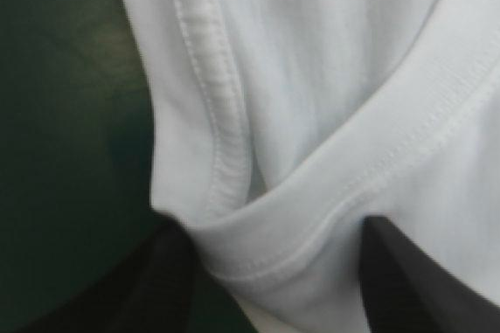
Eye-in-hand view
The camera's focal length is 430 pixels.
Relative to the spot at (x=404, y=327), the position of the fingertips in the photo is higher.
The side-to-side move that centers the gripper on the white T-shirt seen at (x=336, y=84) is 1.4 cm to the right.
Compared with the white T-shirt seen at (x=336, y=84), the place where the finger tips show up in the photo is lower.
